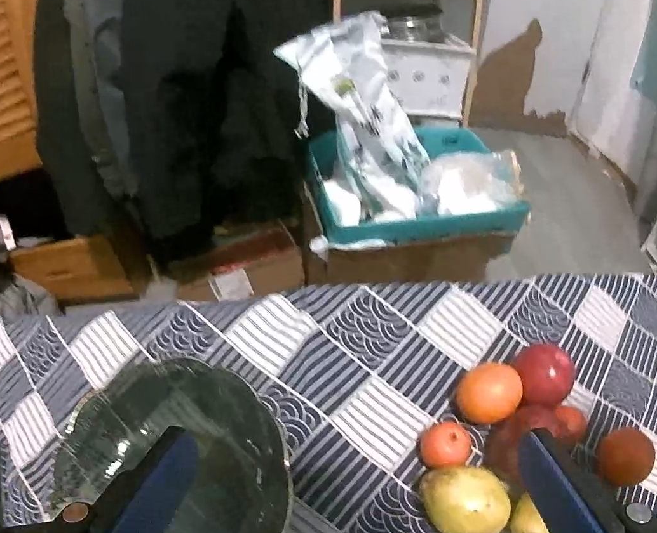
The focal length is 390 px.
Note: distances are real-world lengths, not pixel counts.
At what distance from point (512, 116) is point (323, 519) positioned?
73.61 inches

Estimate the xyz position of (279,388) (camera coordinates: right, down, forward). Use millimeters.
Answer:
(-47, 113, 353)

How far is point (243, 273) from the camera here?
0.77 meters

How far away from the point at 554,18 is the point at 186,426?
191.4 centimetres

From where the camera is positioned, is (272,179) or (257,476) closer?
(257,476)

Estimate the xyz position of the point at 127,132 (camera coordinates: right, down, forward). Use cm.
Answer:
(-30.0, -20.8, 50.5)

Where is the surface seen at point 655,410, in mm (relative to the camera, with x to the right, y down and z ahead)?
(396, 161, 323)

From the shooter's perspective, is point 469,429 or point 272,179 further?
point 272,179

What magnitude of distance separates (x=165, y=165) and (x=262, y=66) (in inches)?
8.17

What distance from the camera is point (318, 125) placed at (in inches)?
27.42

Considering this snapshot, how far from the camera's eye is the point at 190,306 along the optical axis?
41.9 centimetres

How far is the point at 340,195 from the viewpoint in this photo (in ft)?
2.16

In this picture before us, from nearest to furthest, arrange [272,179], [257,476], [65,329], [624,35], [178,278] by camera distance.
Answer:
[257,476] → [65,329] → [272,179] → [178,278] → [624,35]

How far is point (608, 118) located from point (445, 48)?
4.407 ft

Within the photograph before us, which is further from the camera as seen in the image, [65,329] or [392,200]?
[392,200]

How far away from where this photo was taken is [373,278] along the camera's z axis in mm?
647

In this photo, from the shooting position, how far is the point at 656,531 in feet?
0.14

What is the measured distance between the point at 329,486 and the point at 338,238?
36.5 centimetres

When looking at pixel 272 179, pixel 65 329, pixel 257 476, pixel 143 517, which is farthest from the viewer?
pixel 272 179

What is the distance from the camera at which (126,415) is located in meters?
0.34

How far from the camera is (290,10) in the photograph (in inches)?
20.47

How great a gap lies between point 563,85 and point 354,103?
5.179ft

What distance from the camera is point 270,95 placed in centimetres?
57.4
